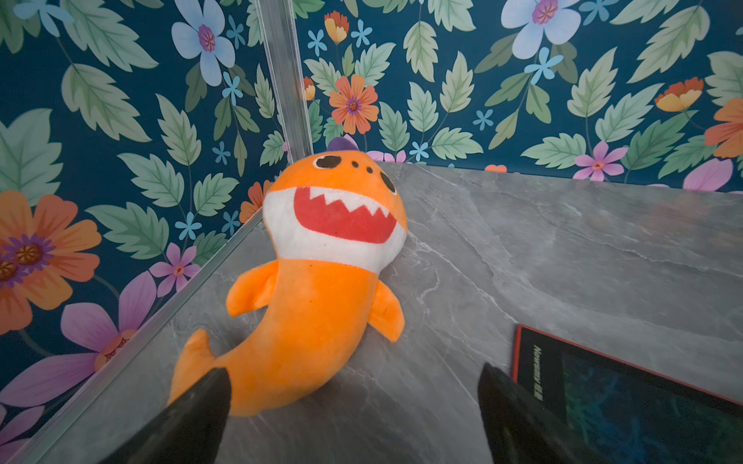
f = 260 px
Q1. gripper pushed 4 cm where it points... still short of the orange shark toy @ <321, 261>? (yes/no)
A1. yes

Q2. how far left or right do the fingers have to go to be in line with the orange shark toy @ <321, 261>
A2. left 29 mm

